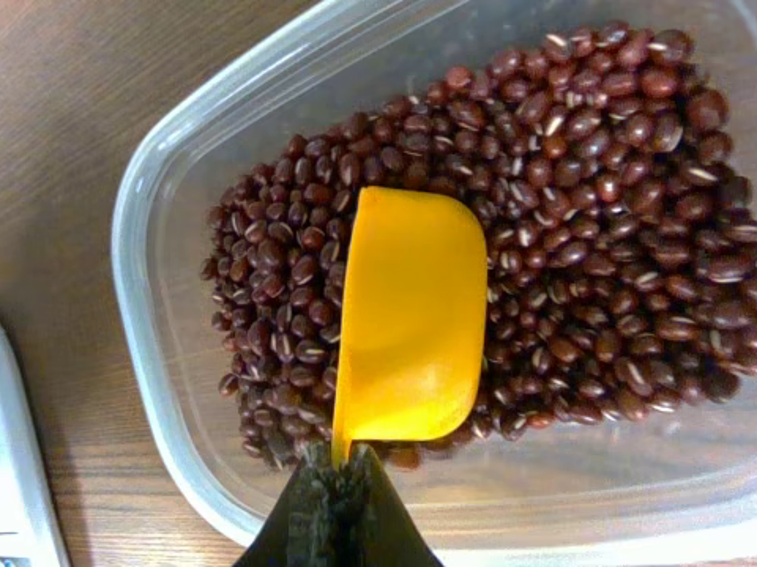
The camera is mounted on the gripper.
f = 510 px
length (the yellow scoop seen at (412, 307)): 0.054 m
